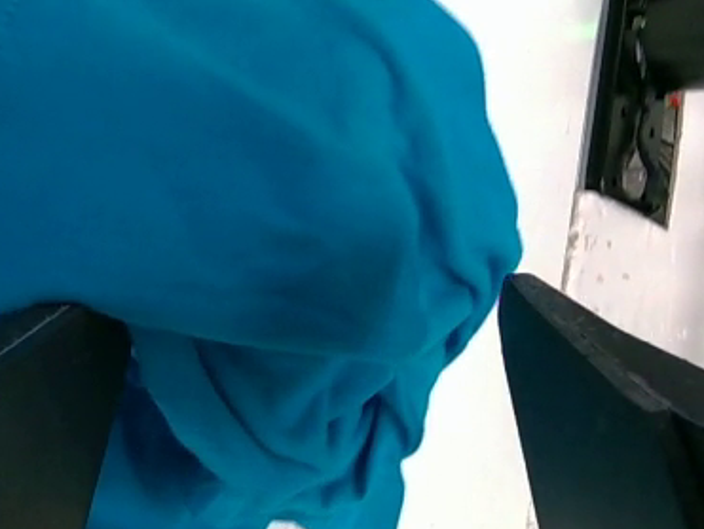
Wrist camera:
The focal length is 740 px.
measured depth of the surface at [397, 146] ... 0.155 m.
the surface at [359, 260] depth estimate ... 0.145 m.
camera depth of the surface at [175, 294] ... 0.133 m.
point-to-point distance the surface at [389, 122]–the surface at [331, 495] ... 0.108 m.
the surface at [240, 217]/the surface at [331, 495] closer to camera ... The surface at [240, 217].
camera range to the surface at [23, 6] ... 0.125 m.
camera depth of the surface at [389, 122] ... 0.153 m.
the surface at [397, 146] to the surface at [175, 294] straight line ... 0.056 m.
